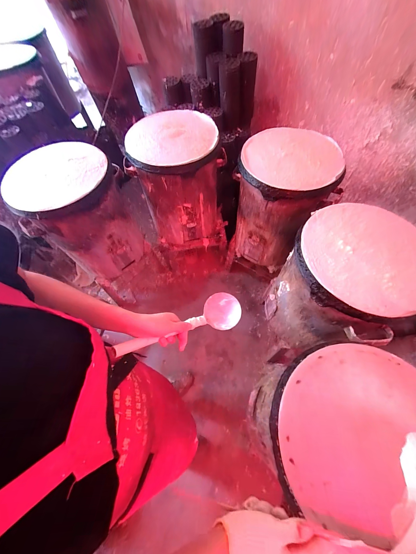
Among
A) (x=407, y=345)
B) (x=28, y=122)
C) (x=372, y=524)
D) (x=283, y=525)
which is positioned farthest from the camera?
(x=28, y=122)

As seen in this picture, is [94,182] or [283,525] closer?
[283,525]

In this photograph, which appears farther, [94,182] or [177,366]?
[177,366]

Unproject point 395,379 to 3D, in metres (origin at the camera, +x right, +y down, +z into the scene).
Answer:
(0.408, 0.224, 0.478)

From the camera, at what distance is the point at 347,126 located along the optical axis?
3.658 ft

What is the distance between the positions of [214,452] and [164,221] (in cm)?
118.2

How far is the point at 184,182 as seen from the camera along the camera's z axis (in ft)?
2.95

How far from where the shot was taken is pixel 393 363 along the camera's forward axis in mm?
495

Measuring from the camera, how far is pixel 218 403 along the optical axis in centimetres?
119.5

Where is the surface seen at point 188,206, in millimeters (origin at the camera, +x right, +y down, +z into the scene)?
(-88, -323, 1002)

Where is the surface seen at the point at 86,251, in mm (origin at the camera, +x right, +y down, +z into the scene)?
(-547, -113, 987)

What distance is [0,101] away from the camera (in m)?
1.26

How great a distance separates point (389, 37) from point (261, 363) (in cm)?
152.9

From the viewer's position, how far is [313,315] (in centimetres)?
71.1

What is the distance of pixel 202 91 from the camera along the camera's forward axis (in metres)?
1.15

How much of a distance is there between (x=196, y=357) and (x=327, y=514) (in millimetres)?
994

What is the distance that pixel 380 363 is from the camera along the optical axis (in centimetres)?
49.4

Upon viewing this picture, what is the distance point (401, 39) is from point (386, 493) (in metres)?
1.45

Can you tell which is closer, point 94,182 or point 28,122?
point 94,182

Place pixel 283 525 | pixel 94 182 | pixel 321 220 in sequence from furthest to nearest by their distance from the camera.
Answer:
pixel 94 182
pixel 321 220
pixel 283 525

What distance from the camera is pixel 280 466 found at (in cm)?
42.6

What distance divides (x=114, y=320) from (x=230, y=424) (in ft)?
3.43

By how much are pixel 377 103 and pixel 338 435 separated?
1.31 metres
